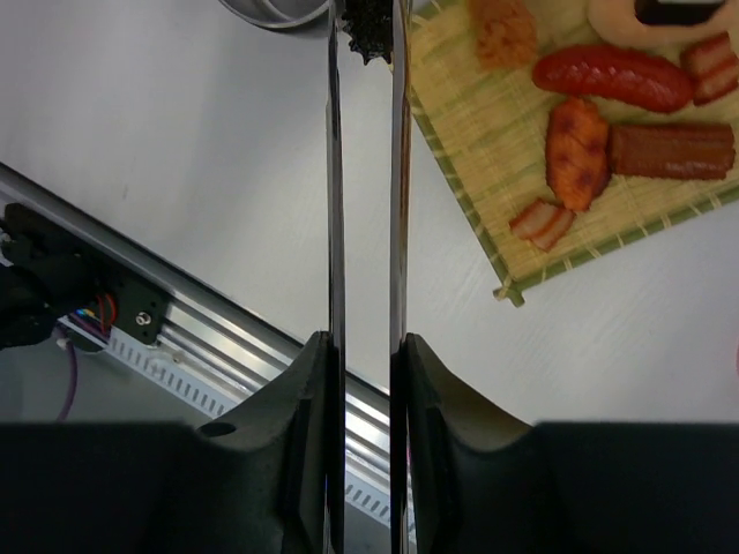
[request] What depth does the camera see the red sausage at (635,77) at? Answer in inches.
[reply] around 10.7 in
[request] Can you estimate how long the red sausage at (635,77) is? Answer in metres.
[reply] around 0.092 m
